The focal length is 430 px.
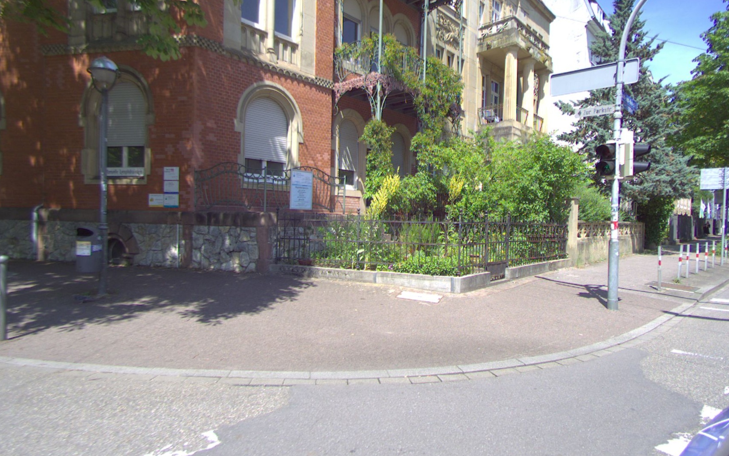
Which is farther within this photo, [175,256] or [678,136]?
[678,136]

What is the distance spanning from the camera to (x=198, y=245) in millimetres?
9988

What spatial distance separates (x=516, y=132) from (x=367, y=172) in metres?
9.78

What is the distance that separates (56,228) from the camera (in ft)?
35.7

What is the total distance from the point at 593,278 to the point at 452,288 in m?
4.73

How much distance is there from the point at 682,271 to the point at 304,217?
436 inches

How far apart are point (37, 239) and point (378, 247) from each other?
29.2 feet

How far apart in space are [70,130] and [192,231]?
4.24m

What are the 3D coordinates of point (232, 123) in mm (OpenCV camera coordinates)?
(-3341, -2525, 10764)

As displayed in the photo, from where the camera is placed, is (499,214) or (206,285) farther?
(499,214)

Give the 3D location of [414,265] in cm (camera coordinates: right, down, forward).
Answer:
(99, 70, 829)

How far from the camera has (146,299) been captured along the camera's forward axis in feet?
22.7

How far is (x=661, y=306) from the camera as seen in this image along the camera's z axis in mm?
7732

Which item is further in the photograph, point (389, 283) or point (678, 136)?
point (678, 136)

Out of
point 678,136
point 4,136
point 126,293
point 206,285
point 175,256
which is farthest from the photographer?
point 678,136

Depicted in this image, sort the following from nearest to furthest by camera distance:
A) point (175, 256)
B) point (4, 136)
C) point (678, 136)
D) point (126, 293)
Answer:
1. point (126, 293)
2. point (175, 256)
3. point (4, 136)
4. point (678, 136)

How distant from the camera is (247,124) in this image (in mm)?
11339

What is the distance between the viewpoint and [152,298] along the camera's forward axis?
6.98 m

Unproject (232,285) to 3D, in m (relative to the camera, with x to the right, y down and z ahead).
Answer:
(-2.53, 1.05, 8.26)

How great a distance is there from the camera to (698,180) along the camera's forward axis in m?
18.6

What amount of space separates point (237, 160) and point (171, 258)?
2770 mm

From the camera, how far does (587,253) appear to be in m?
13.7

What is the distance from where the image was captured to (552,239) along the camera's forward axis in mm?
11676
